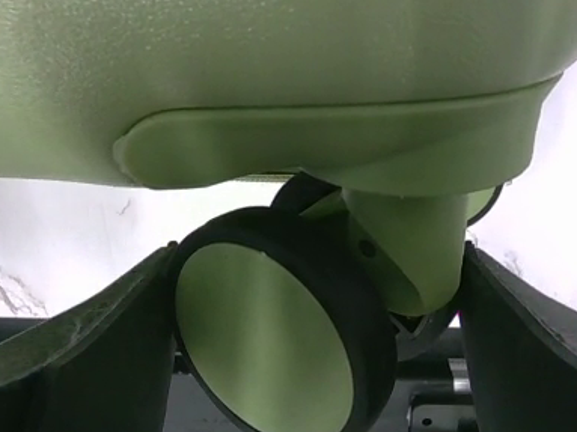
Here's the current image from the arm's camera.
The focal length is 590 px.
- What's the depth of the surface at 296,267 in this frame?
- 10.6 centimeters.
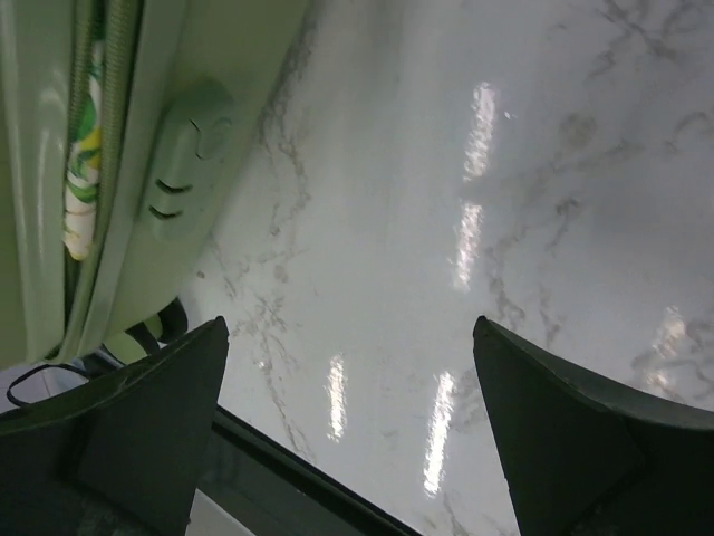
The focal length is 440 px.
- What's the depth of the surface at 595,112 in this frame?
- 16.1 centimeters.
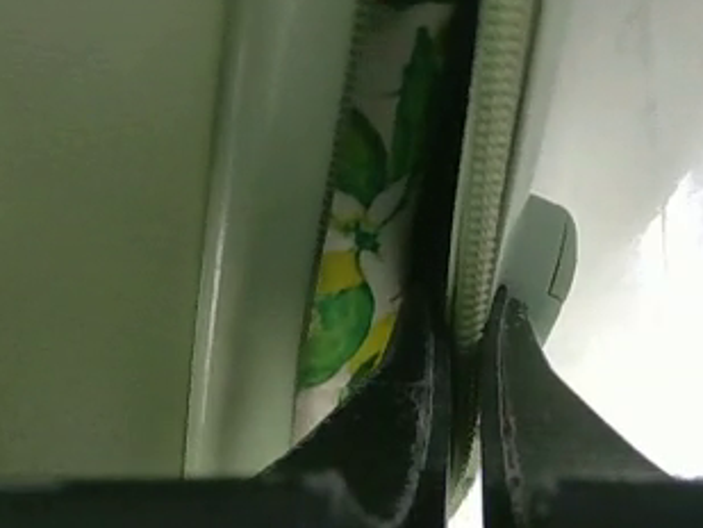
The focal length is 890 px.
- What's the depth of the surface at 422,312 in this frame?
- 13.1 centimeters.
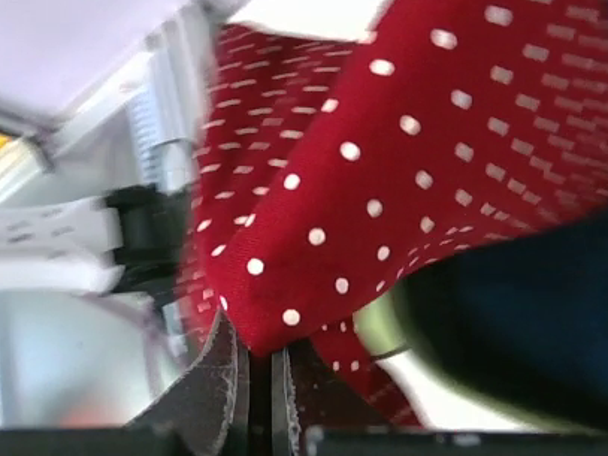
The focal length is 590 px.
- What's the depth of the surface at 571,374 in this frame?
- 30.9 centimeters.
